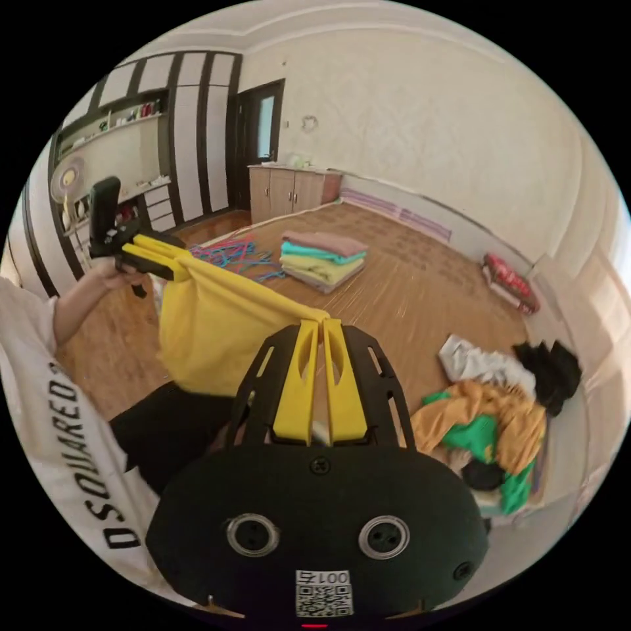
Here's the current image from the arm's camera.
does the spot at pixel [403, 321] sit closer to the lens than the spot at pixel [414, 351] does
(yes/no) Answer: no
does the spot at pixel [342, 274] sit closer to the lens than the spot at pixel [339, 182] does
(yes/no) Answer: yes
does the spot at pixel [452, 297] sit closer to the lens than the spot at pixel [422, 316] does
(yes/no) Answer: no
